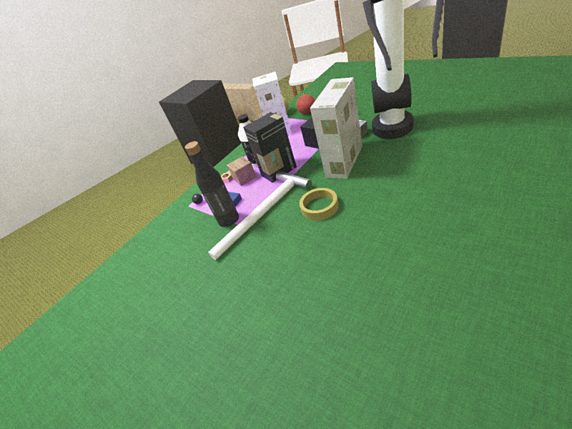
How far is the hammer at column 260, row 211 from where the picture was taken?
=> Close to 33.8 inches.
What depth does the camera see the spot at column 500, row 360 at?
=> It's roughly 19.5 inches from the lens.
depth of the spot at column 370, row 208
=> That's 31.4 inches.
camera to the bottle at column 212, row 187 distance pls
=> Looks like 31.5 inches.
Of the box at column 271, row 97 and the spot at column 292, row 395, which is a longer way from the camera?
=> I'd go with the box at column 271, row 97.
farther from camera: the spot at column 286, row 187 or the spot at column 103, row 220?
=> Probably the spot at column 103, row 220.
Quick one: depth of the spot at column 389, row 47?
=> Close to 32.1 inches.
Could you work out the distance between the spot at column 500, row 360 and the bottle at column 212, row 187?
=> Straight line: 25.1 inches.
